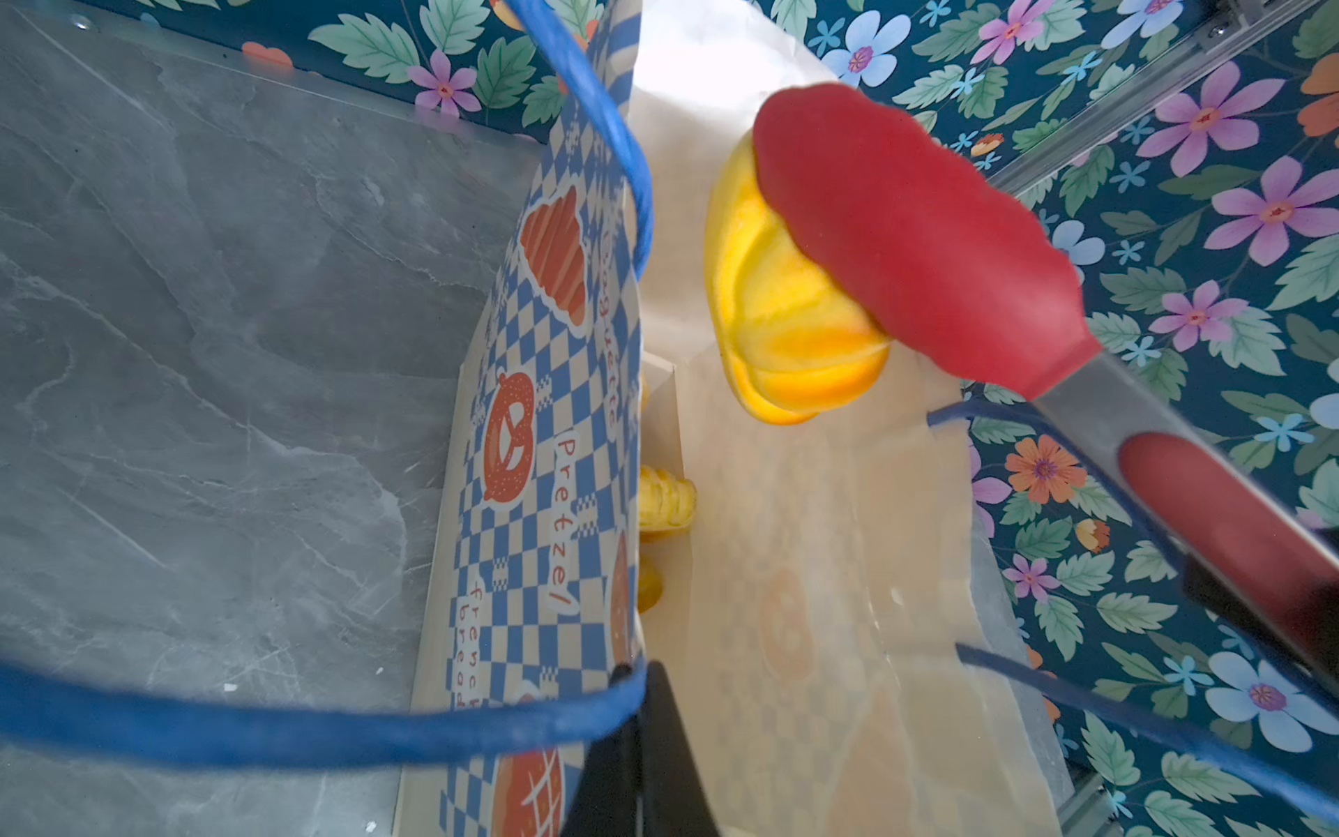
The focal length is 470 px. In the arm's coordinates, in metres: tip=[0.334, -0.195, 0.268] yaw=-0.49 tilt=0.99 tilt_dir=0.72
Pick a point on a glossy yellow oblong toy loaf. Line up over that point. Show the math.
Glossy yellow oblong toy loaf: pixel (802, 341)
Going straight down, the gripper lands at: (575, 682)
Error right in the picture ≈ 0.052 m
Error up in the picture ≈ 0.090 m
Picture right, in the arm's axes = (cos(yaw), sin(yaw)) = (cos(-0.49), sin(-0.49)) = (0.882, -0.471)
Picture up, in the arm's axes = (-sin(yaw), cos(yaw)) = (0.471, 0.882)
Move = error right × picture right + error up × picture up = 0.052 × (0.882, -0.471) + 0.090 × (0.471, 0.882) = (0.088, 0.055) m
Target = tip + move = (0.334, -0.195) + (0.088, 0.055) = (0.422, -0.140) m
Length of the move = √(0.088² + 0.055²) = 0.104 m
Lined up already (within 0.02 m)? 0.104 ≥ 0.02, so no
